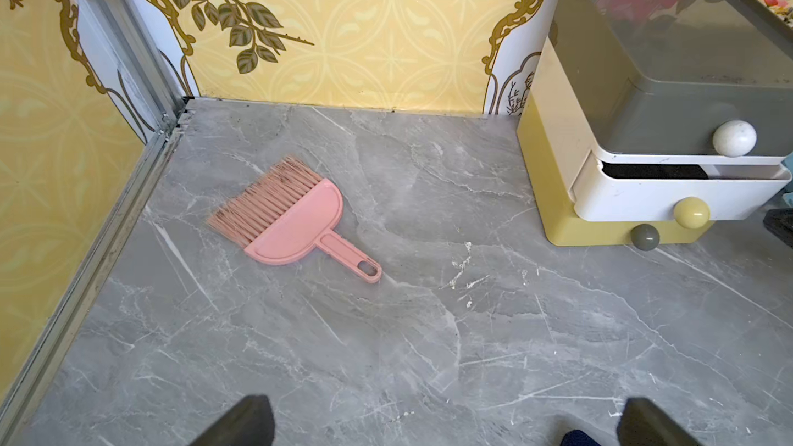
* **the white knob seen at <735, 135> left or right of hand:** right
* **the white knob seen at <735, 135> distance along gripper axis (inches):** 9.1
